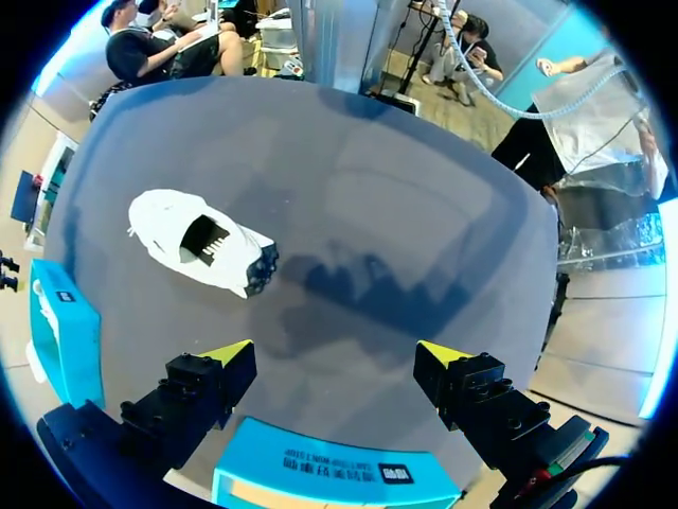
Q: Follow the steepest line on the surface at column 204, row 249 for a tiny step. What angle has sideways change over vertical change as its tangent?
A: 89 degrees
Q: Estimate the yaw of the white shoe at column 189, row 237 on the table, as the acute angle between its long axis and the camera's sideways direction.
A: 21 degrees
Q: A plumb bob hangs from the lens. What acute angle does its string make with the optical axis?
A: 9 degrees
